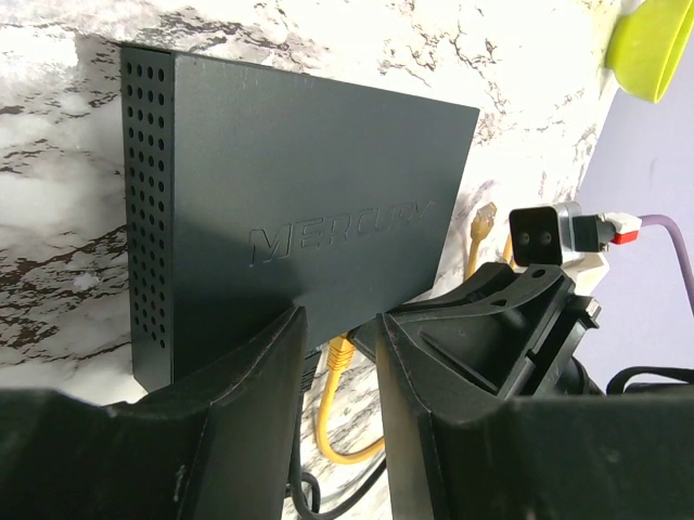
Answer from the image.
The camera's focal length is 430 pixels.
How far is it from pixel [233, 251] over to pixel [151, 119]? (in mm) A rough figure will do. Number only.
39

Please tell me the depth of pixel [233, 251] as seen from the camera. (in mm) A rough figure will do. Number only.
119

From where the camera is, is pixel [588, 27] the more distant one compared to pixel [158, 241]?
Yes.

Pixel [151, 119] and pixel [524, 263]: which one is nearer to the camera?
pixel [151, 119]

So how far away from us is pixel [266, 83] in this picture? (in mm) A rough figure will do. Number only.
106

